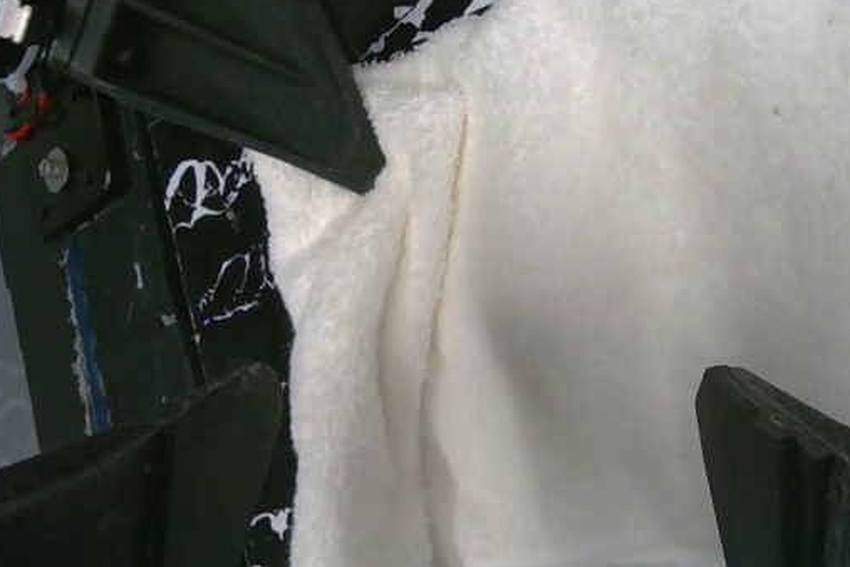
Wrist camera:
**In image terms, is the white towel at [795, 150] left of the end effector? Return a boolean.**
false

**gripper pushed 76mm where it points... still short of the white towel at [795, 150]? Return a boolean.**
false

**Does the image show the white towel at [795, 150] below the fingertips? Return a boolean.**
false

